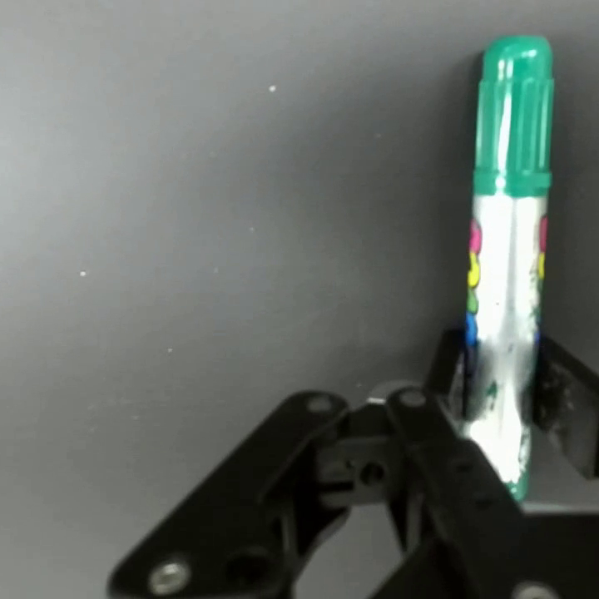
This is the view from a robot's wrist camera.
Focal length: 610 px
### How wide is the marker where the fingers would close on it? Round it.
0.02 m

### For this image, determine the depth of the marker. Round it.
0.14 m

